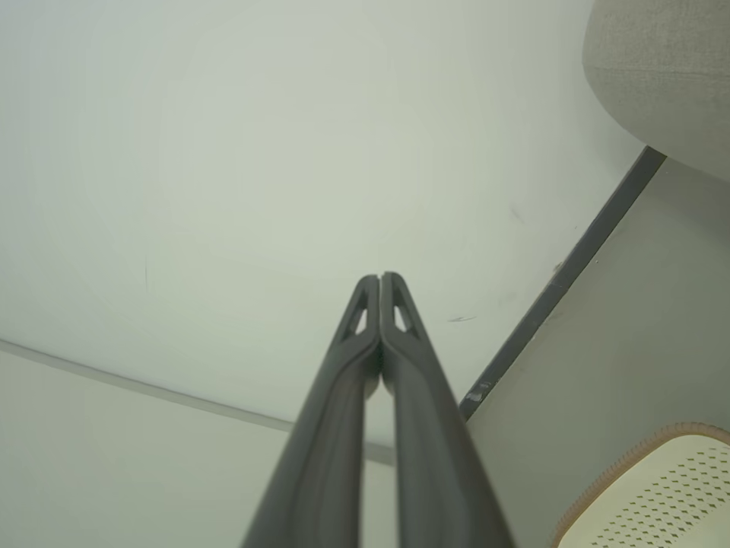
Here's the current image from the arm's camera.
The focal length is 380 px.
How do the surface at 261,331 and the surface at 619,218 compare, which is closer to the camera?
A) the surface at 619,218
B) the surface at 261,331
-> A
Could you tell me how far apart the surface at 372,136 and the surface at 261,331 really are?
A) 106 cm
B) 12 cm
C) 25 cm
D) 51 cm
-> D
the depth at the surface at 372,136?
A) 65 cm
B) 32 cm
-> A
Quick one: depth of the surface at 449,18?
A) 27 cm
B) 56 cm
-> B
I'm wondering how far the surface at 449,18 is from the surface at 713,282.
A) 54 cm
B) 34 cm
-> A
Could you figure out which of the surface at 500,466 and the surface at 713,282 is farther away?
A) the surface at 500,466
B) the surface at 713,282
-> A
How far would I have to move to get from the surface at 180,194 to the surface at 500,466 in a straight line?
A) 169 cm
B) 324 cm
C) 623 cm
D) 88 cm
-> D
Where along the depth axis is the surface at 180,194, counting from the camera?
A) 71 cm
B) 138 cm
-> A
